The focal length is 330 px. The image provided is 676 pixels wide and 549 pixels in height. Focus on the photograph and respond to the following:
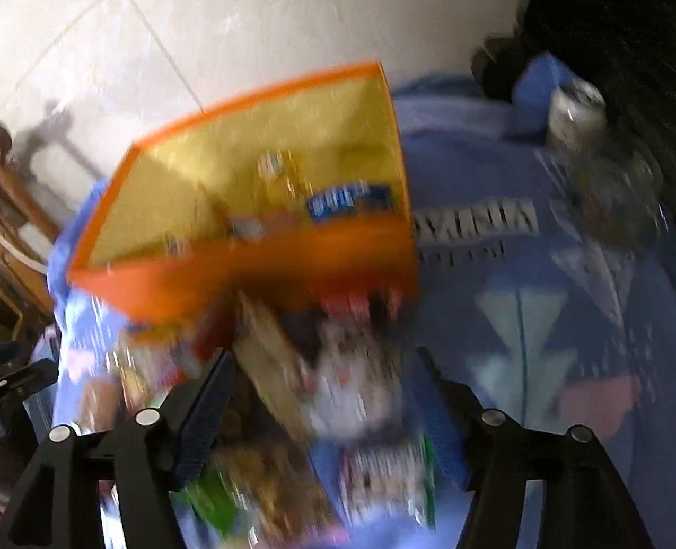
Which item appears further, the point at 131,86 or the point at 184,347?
the point at 131,86

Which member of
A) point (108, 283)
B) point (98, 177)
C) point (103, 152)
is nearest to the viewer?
point (108, 283)

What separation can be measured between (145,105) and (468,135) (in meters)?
0.468

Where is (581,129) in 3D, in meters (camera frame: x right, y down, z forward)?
(0.246, -0.142, 0.234)

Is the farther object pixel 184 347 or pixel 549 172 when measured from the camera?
pixel 549 172

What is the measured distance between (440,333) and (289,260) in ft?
0.440

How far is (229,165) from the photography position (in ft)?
1.335

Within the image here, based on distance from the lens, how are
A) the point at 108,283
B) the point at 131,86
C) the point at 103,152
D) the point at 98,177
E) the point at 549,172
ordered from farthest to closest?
the point at 98,177 > the point at 103,152 > the point at 131,86 > the point at 549,172 > the point at 108,283

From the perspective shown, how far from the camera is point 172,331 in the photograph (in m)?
0.309

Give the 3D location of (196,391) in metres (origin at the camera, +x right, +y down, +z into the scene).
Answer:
(-0.041, 0.035, 0.085)

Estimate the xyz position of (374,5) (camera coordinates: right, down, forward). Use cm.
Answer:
(4.8, -32.4, 29.4)

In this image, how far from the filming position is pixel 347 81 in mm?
301

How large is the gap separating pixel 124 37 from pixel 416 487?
1.953ft

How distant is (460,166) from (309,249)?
22.2 cm

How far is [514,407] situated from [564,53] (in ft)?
1.175

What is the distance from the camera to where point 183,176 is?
42.0 cm

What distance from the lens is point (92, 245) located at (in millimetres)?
290

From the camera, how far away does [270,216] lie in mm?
354

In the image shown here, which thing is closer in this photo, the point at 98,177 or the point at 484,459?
the point at 484,459

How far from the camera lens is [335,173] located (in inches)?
14.79

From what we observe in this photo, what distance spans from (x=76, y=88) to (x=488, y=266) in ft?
2.067

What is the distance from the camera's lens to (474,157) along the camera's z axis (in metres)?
0.320

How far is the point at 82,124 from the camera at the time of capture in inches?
15.70
